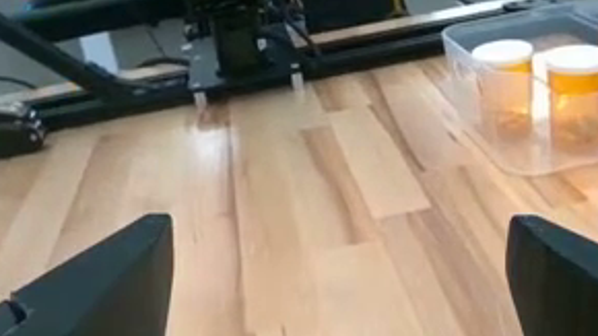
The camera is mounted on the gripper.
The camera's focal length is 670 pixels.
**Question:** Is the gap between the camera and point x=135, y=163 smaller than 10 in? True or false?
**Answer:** False.

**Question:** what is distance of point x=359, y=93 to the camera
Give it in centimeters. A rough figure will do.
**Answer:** 68 cm.

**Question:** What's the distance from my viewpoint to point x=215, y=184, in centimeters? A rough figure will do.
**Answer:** 55 cm.

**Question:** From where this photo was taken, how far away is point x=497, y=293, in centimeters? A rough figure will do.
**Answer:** 38 cm.

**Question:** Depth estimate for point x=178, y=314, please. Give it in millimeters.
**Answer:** 408 mm.

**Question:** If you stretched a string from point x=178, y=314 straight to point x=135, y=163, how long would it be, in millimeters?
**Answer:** 239 mm.

